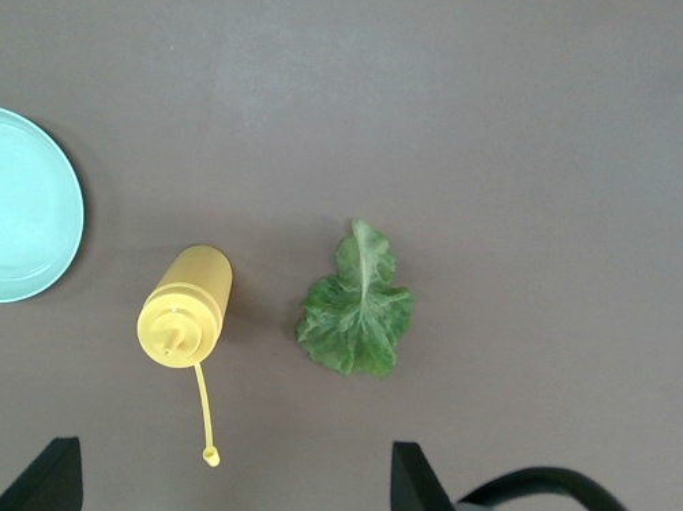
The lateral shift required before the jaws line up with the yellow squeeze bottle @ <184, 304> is 6 centimeters left.
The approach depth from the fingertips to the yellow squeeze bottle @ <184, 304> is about 23 centimeters.
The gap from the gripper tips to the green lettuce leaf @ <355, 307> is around 39 centimeters.
